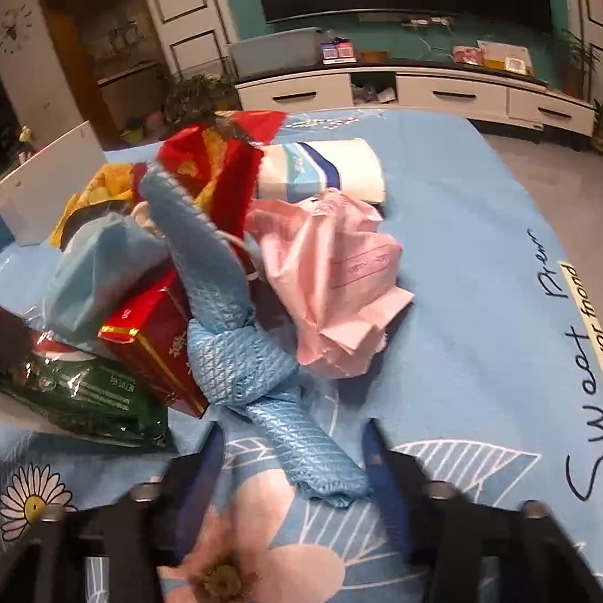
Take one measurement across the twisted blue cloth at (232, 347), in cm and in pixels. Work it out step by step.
Real span ≈ 3.2 cm
Edge pixels: (192, 371), (264, 329)
Apparent span = √((264 - 192)² + (371 - 329)²) = 83 px
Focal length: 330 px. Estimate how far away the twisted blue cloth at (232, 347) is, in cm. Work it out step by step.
Depth = focal length × real span / apparent span = 330 × 3.2 / 83 = 12.7 cm
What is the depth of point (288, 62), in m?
1.290
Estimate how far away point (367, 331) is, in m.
0.106
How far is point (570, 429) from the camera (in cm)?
10.2
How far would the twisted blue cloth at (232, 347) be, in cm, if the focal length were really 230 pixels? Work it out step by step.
Depth = focal length × real span / apparent span = 230 × 3.2 / 83 = 8.9 cm
